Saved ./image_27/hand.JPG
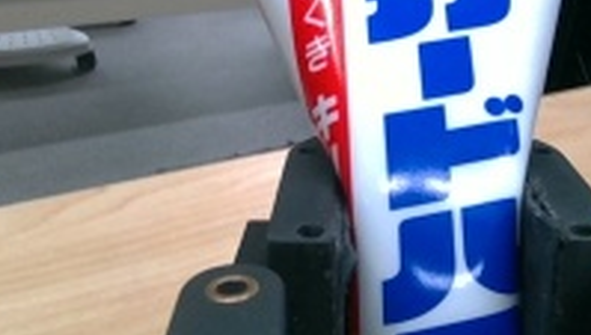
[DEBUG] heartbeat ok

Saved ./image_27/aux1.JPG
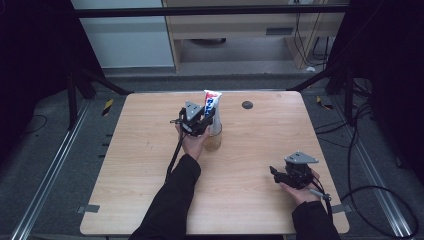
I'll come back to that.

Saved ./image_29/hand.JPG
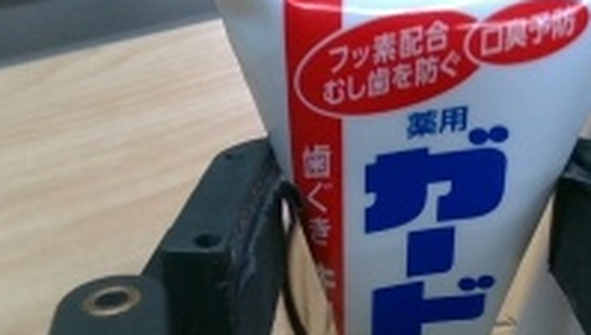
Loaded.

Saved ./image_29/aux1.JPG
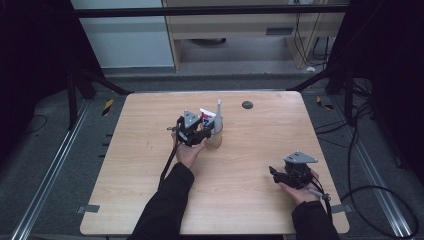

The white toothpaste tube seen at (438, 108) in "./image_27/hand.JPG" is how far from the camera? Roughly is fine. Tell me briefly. Roughly 3 inches.
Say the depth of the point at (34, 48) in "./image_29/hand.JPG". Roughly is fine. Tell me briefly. About 54 inches.
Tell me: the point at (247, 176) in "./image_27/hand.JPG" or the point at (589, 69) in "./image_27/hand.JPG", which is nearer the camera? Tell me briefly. The point at (247, 176) in "./image_27/hand.JPG" is nearer the lens.
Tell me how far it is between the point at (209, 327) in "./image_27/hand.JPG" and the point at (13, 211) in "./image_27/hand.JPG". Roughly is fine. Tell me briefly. Around 12 inches, point to point.
